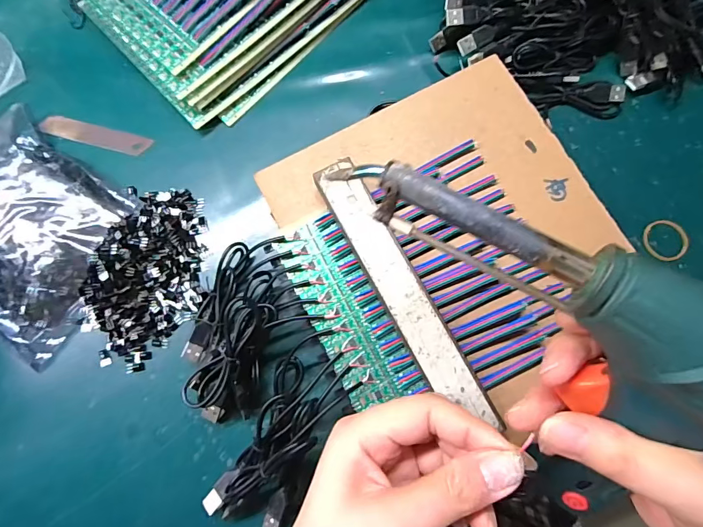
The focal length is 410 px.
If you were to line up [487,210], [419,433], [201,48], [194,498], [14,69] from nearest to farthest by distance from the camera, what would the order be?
1. [487,210]
2. [419,433]
3. [194,498]
4. [201,48]
5. [14,69]

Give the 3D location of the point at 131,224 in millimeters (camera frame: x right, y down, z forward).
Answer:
(-169, -30, 316)

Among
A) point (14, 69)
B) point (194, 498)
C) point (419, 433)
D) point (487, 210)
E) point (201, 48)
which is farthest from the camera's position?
point (14, 69)

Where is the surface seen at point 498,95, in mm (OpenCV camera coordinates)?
(110, -125, 308)

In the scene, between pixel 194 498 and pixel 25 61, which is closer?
pixel 194 498

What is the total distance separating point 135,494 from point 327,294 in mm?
195

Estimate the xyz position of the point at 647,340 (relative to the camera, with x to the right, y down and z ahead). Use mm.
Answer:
(96, 25, 135)

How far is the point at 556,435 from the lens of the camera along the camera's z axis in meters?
0.167

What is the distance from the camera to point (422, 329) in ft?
0.833

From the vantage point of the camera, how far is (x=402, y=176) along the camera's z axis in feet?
0.521

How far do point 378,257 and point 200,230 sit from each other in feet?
0.502

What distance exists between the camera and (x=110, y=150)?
0.344 metres

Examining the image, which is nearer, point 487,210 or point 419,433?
point 487,210

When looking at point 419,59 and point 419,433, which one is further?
point 419,59

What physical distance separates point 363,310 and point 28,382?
10.20 inches

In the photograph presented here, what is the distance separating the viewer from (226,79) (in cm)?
33.9

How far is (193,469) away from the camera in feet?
0.956

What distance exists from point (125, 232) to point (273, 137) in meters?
0.138

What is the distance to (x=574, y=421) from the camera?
0.167 meters

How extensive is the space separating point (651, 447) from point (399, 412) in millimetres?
99

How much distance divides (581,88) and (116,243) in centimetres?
38.9

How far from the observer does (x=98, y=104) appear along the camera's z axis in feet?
1.171

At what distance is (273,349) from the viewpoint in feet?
1.016
